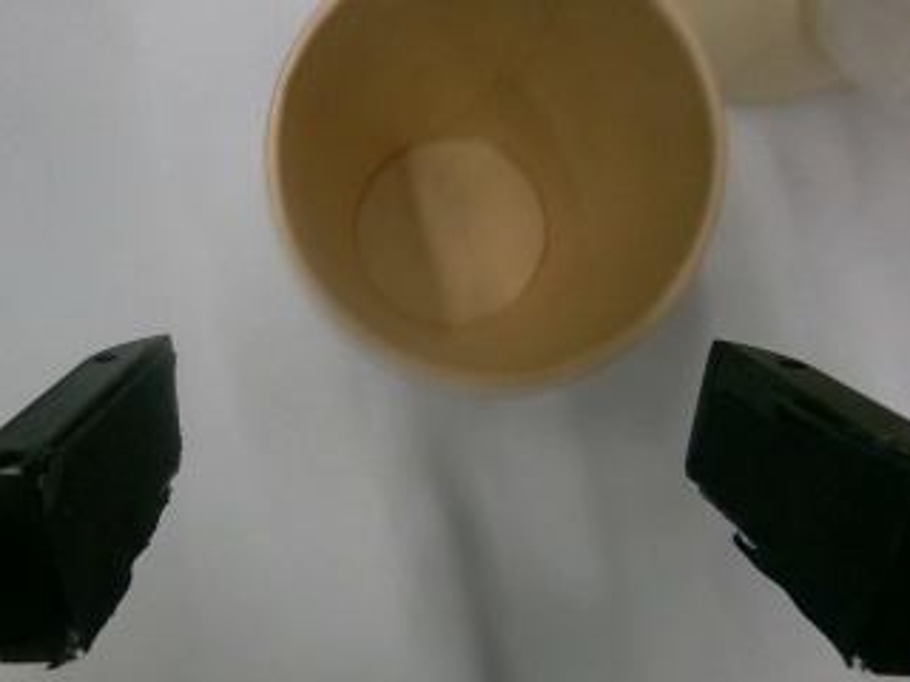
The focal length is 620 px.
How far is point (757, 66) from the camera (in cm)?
15.5
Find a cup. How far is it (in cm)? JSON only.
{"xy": [496, 129], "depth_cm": 17.0}
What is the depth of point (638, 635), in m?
0.179
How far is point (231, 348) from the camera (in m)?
0.182
